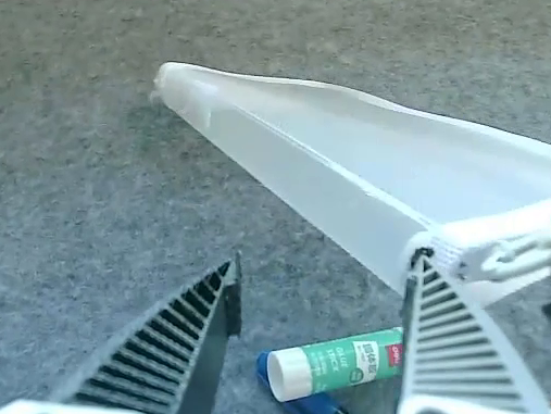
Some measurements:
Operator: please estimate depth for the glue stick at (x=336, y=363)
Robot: 20.3 cm
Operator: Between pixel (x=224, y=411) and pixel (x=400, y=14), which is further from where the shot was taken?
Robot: Pixel (x=400, y=14)
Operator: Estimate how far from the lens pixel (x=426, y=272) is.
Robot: 11.7 cm
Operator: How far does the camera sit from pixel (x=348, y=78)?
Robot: 36.9 cm
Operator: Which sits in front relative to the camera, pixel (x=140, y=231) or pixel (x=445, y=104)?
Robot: Pixel (x=140, y=231)
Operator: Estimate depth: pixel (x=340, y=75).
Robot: 37.1 cm
